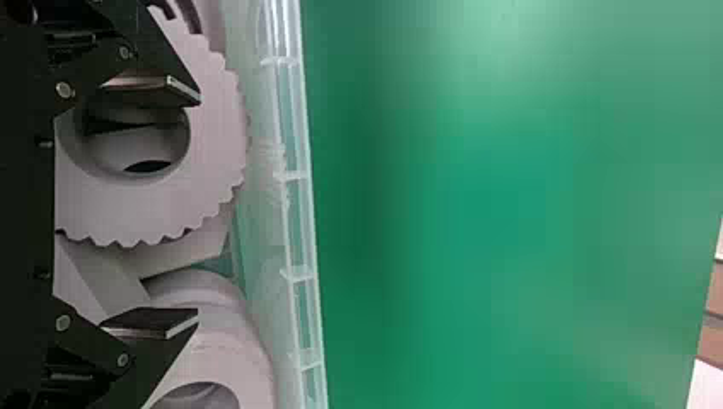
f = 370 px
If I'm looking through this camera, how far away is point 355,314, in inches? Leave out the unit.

14.7

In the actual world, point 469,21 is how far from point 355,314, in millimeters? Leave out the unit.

323

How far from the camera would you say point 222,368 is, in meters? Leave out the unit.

0.199

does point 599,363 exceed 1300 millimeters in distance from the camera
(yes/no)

no

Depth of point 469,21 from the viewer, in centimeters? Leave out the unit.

37.7

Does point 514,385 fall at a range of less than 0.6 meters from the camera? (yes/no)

yes

